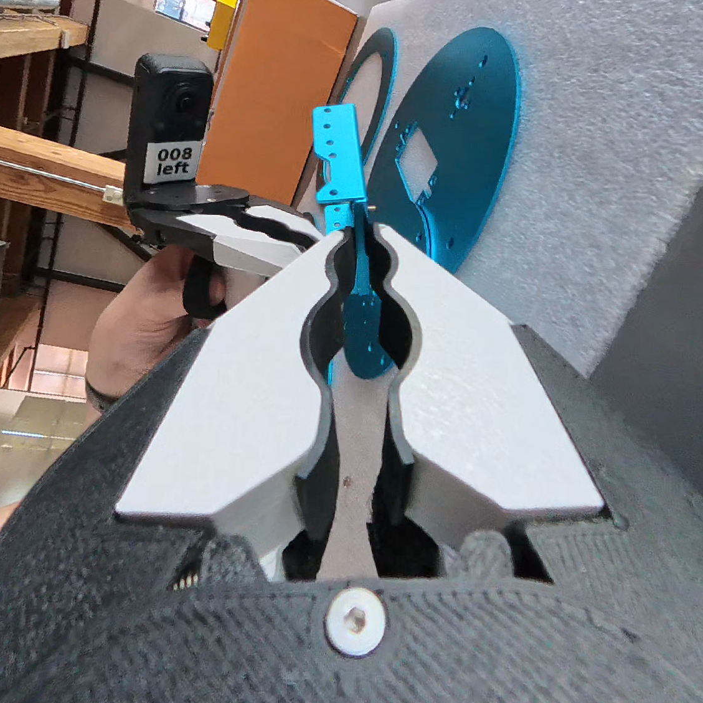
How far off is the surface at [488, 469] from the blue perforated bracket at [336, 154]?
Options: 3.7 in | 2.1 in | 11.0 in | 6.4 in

3.7 in

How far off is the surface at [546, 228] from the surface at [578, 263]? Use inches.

0.7 in.

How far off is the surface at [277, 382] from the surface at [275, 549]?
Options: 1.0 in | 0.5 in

1.0 in

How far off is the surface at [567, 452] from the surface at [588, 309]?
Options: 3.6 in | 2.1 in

2.1 in

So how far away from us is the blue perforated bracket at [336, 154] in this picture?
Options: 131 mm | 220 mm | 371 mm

131 mm

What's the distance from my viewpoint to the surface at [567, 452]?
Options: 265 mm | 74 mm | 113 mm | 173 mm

74 mm

